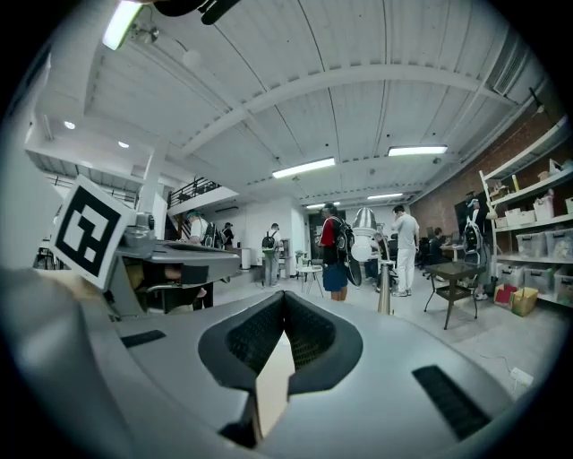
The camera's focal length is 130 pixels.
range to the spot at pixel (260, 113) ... 1.55 m
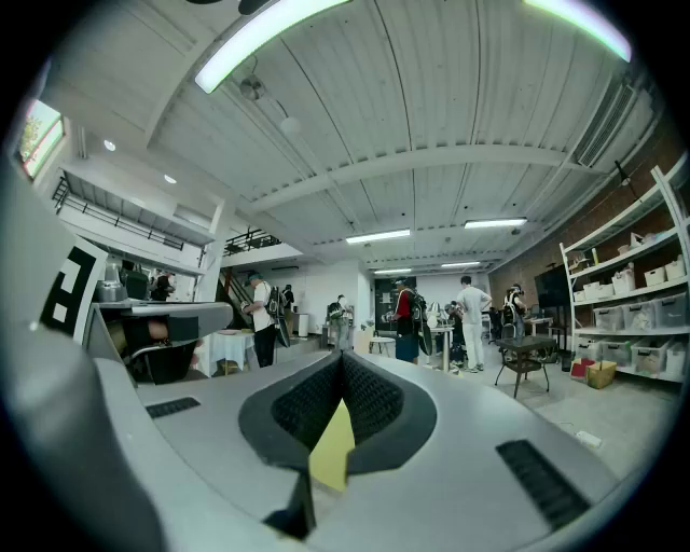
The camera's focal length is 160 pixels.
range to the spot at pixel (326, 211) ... 2.86 m
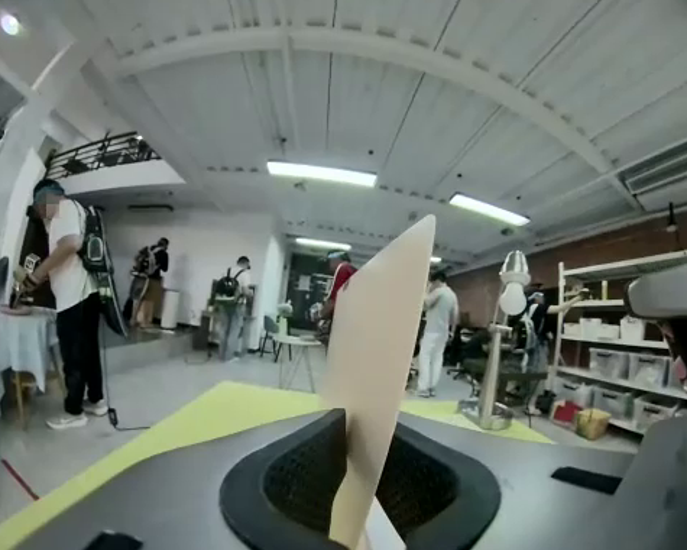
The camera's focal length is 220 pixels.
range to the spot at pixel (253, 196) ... 3.71 m
